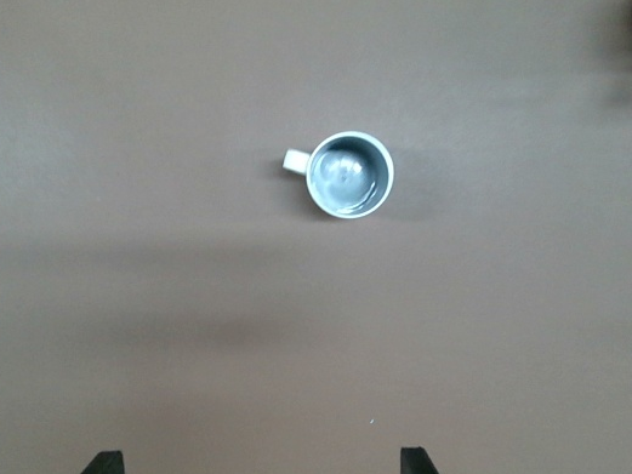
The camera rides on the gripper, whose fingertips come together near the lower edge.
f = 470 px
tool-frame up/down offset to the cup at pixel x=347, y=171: 6in up.
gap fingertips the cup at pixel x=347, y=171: 16in.
